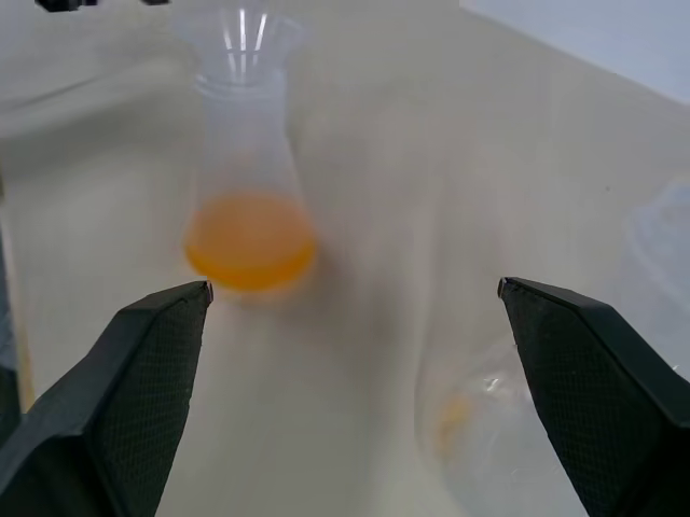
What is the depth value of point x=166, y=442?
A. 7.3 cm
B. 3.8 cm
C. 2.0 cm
A
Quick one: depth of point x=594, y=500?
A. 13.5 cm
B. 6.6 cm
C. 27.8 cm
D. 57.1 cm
B
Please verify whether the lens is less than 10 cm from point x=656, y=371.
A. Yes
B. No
A
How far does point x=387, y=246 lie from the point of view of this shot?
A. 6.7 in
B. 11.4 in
B
